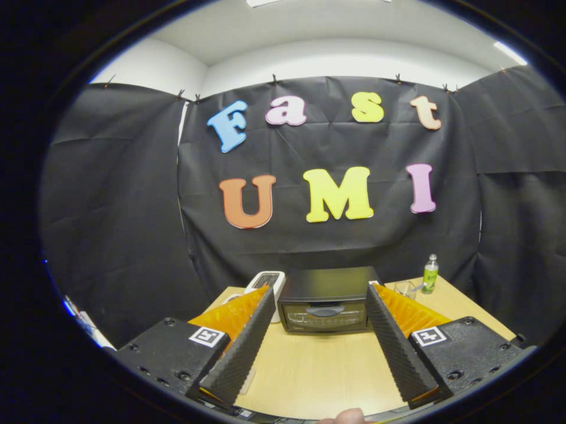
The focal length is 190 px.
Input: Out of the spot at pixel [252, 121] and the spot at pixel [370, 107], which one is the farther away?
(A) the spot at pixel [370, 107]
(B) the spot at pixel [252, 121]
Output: B
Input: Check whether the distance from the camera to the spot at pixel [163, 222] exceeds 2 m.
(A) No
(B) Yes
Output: A
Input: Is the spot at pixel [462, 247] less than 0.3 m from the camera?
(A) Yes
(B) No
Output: B
